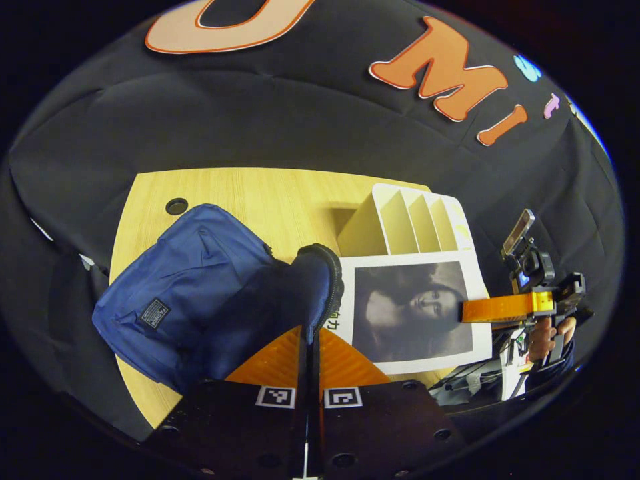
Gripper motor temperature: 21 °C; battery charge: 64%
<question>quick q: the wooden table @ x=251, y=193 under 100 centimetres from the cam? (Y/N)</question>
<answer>Y</answer>
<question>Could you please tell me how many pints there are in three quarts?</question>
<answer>There are six pints in three quarts.</answer>
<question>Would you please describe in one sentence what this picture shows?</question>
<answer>A fisheye view from a gripper shows a wooden table holding a blue bag, a cream divided organizer and a printed portrait, with dark fabric and large orange letters behind it.</answer>
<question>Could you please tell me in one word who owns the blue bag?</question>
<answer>Unknown</answer>
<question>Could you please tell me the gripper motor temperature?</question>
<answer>It's 21 °C.</answer>
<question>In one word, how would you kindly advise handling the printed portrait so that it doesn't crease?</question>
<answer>Gently</answer>
